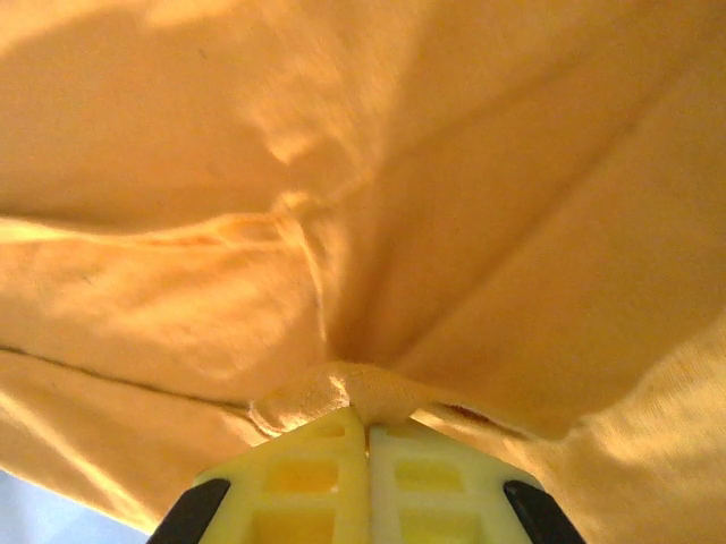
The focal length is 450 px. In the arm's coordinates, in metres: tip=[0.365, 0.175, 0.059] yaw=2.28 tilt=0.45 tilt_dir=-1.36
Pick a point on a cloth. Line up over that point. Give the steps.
Cloth: at (442, 212)
Going straight down, the gripper lands at: (419, 357)
Gap right in the picture ≈ 0.005 m
Gap up in the picture ≈ 0.042 m
Picture right, in the arm's axes = (cos(yaw), sin(yaw)) = (cos(2.28), sin(2.28)) = (-0.651, 0.759)
Picture up, in the arm's axes = (-sin(yaw), cos(yaw)) = (-0.759, -0.651)
Move = gap right * picture right + gap up * picture up = 0.005 * (-0.651, 0.759) + 0.042 * (-0.759, -0.651) = (-0.035, -0.024) m
Goal = tip + move = (0.365, 0.175) + (-0.035, -0.024) = (0.330, 0.151) m
Length of the move = sqrt((-0.035)^2 + (-0.024)^2) = 0.042 m
Already lined up (within 0.02 m)? 0.042 >= 0.02, so no
